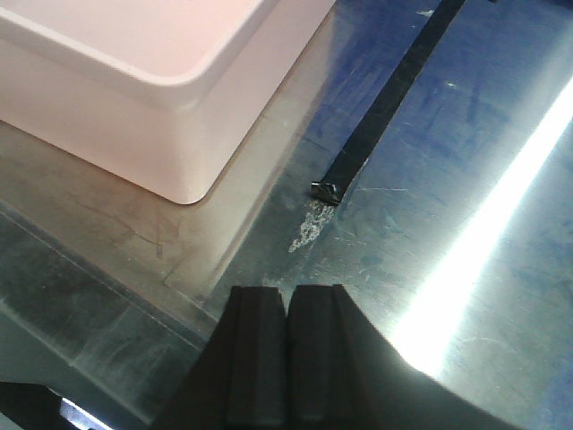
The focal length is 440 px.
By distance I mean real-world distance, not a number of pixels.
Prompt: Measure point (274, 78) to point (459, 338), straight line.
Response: Approximately 17.4 centimetres.

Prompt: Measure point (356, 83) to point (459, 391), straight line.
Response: Approximately 19.5 centimetres.

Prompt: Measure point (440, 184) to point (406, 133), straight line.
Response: Approximately 4.1 centimetres.

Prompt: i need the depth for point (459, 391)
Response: Approximately 20.6 centimetres.

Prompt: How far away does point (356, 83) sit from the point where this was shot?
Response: Approximately 30.1 centimetres.

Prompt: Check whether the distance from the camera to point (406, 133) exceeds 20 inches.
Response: No.

